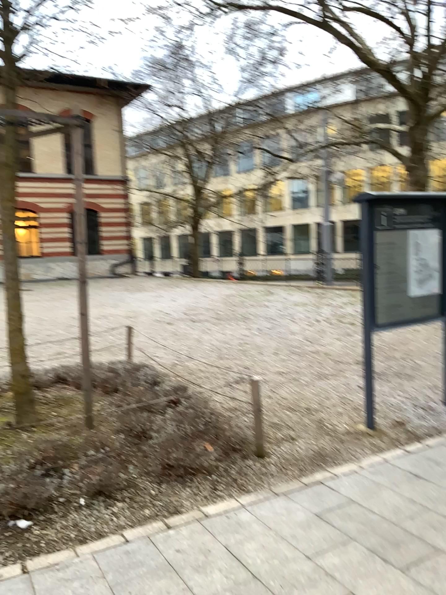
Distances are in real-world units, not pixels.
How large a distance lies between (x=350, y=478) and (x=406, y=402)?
1733 mm

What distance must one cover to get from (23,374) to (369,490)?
2.81m

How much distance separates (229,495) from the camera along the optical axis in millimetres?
3072

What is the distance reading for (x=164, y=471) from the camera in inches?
133

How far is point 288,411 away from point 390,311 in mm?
1335

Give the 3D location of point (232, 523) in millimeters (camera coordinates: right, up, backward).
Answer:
(57, -1282, -2723)

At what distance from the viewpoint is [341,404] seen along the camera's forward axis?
15.5 ft

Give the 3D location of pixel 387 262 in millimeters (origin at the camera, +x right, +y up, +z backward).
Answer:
(1412, 241, -4191)

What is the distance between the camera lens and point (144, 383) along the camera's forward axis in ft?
15.5

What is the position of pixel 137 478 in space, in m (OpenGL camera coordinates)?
(-0.55, -1.21, -3.17)

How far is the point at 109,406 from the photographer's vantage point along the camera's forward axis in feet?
13.6

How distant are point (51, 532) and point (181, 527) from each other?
0.70 m

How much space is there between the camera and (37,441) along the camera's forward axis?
3.44m

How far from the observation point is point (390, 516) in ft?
9.06

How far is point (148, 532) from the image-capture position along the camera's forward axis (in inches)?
105

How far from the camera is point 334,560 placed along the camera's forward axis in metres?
2.37

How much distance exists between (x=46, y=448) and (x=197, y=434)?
1102 mm
